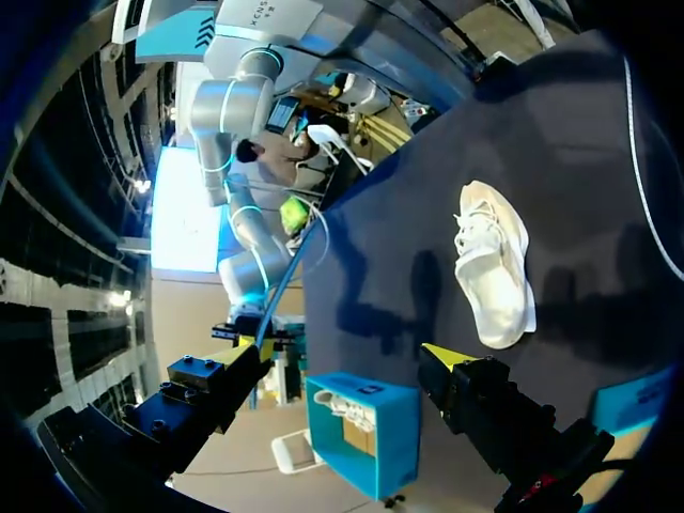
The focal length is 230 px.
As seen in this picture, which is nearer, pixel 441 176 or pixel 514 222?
pixel 514 222

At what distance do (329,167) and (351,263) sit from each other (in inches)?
60.19

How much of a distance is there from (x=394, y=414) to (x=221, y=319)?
83.47 inches

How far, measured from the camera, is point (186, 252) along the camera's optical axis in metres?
1.623

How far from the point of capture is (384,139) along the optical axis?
1808mm

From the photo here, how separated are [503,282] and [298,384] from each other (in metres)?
1.906

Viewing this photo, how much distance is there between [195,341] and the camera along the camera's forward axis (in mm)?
1863

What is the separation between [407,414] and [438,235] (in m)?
0.412

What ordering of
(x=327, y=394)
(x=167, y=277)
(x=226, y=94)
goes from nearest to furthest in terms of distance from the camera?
(x=226, y=94) < (x=327, y=394) < (x=167, y=277)

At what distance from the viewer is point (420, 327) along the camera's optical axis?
482 mm

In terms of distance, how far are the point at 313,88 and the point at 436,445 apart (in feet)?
10.485

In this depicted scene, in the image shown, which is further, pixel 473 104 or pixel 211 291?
pixel 211 291

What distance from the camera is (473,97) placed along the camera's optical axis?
0.352 meters

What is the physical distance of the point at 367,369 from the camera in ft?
2.050

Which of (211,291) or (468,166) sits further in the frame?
(211,291)

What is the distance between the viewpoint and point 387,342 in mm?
570

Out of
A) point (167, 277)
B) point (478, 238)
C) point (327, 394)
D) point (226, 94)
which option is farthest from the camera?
point (167, 277)

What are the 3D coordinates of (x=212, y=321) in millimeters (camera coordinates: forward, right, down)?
(1978, -1292, 599)

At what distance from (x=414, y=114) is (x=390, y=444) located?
1416 millimetres

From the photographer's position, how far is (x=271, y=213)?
2239 mm

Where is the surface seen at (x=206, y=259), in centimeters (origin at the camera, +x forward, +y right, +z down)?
(173.7, -116.1, -2.5)

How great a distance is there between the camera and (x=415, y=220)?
1.719 feet

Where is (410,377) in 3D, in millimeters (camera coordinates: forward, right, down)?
(482, 174, 283)
